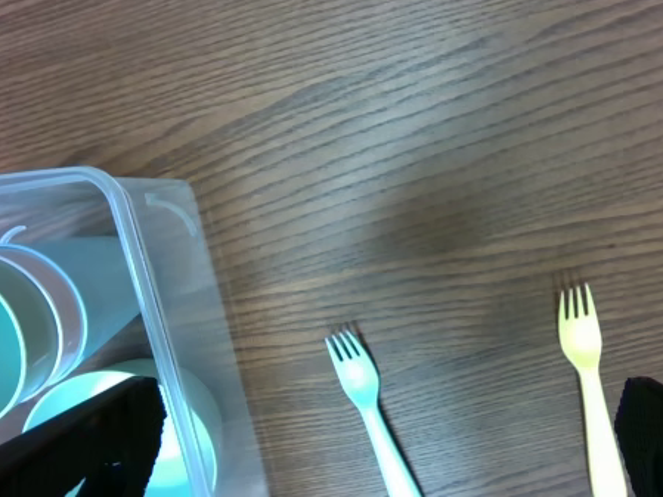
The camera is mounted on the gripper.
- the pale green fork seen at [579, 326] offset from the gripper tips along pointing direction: 17.8 cm
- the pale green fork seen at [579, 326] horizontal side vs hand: right
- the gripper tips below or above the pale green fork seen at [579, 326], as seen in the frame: below
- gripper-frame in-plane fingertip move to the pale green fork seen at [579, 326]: 12.3 cm to the right and 11.0 cm down
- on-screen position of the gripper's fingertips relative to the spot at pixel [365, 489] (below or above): above
